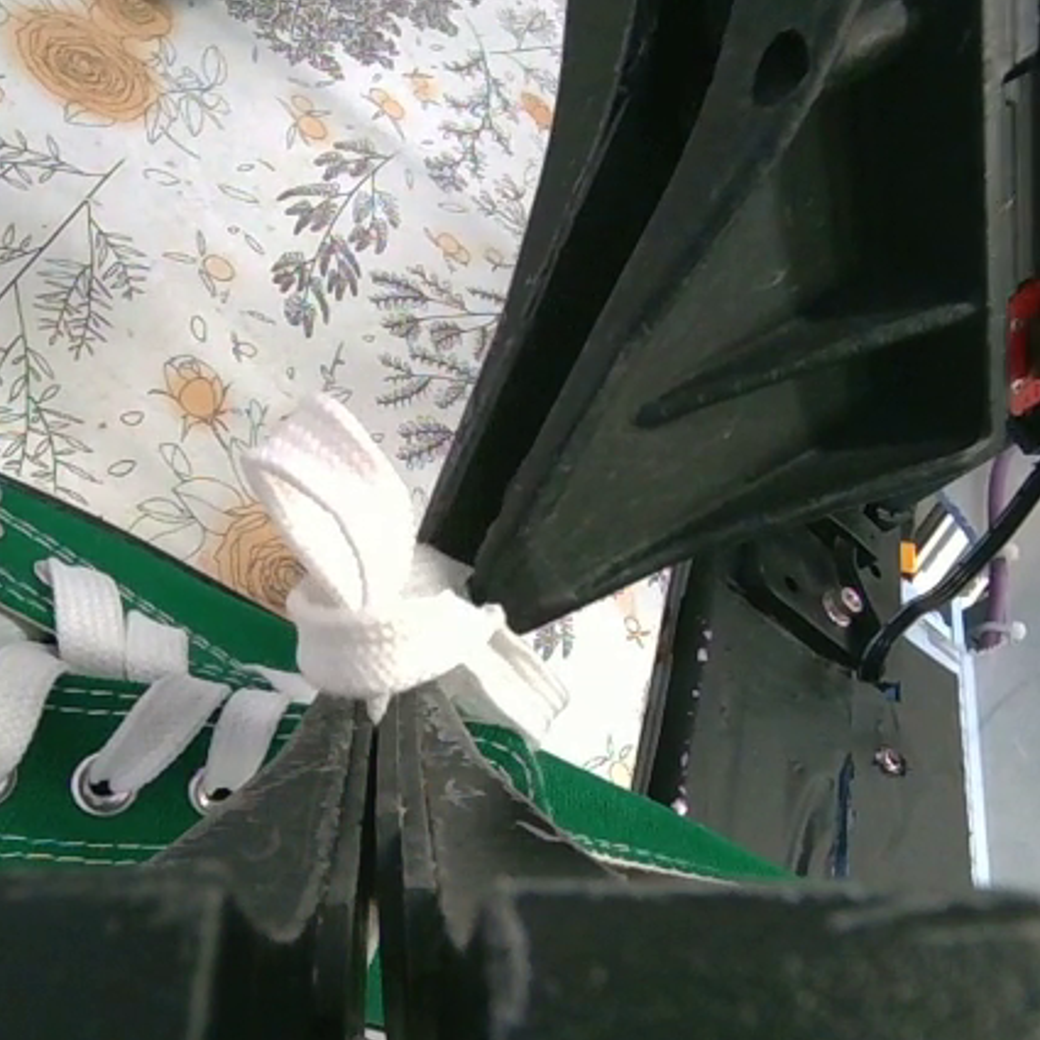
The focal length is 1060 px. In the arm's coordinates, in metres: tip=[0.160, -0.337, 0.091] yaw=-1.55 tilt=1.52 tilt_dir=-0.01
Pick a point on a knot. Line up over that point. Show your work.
Knot: at (395, 632)
Spot straight below the gripper: (389, 696)
Gap right in the image ≈ -0.013 m
Gap up in the image ≈ -0.008 m (as if seen from straight overhead; perspective puts the point's pixel above the landing spot)
Image right, in the arm's axes = (cos(yaw), sin(yaw)) = (cos(-1.55), sin(-1.55)) = (0.021, -1.000)
Image up, in the arm's axes = (-sin(yaw), cos(yaw)) = (1.000, 0.021)
Move = gap right * image right + gap up * image up = -0.013 * (0.021, -1.000) + (-0.008) * (1.000, 0.021) = (-0.008, 0.013) m
Goal = tip + move = (0.160, -0.337) + (-0.008, 0.013) = (0.152, -0.324) m
Distance to move = sqrt((-0.008)^2 + 0.013^2) = 0.015 m
Lined up to begin with (within 0.02 m)? 0.015 < 0.02, so yes
